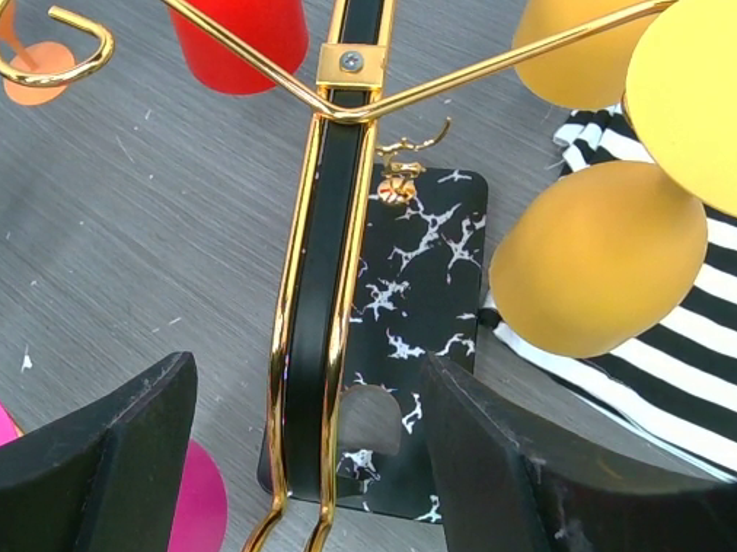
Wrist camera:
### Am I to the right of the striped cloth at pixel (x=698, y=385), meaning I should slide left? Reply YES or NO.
NO.

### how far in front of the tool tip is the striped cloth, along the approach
121 mm.

